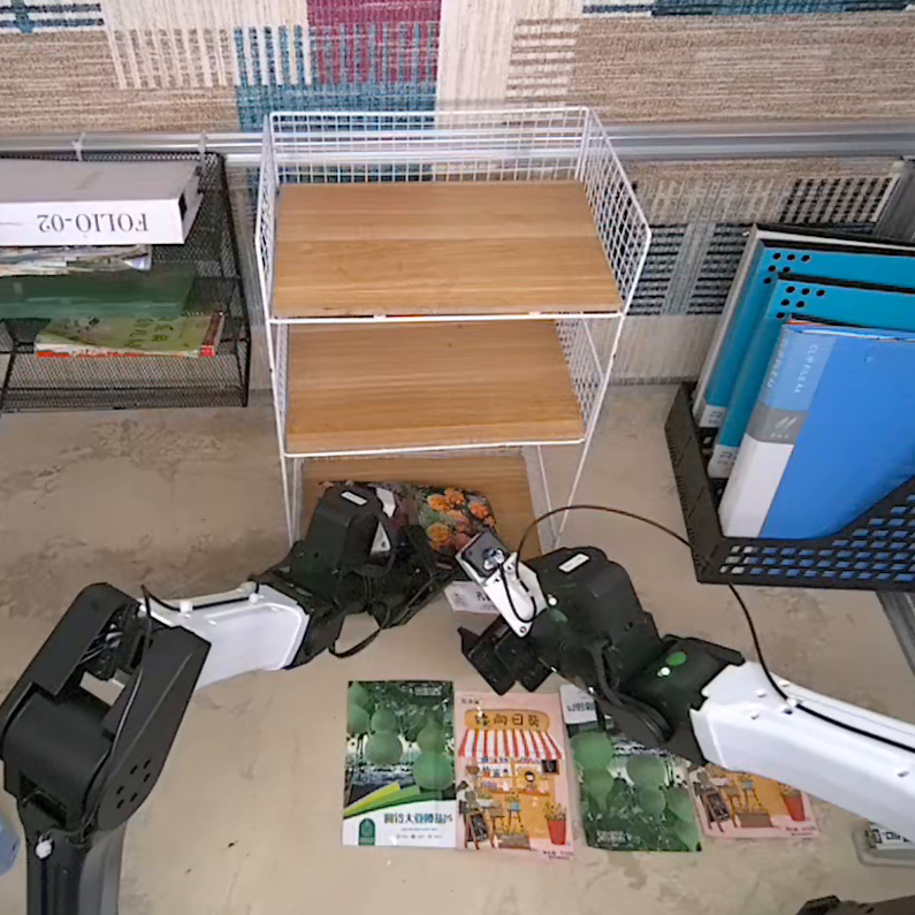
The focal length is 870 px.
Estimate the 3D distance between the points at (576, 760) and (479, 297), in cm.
48.7
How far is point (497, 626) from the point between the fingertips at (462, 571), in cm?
17.1
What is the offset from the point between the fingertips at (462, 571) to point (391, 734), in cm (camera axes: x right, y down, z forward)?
-7.7, 16.8, -3.2
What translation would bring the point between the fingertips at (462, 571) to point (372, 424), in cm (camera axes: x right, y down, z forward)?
-9.8, -15.5, -7.6
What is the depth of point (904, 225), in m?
1.03
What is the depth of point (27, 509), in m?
1.12
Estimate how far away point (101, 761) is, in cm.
51.3
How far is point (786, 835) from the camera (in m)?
0.85
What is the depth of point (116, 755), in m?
0.51
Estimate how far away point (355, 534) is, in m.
0.78
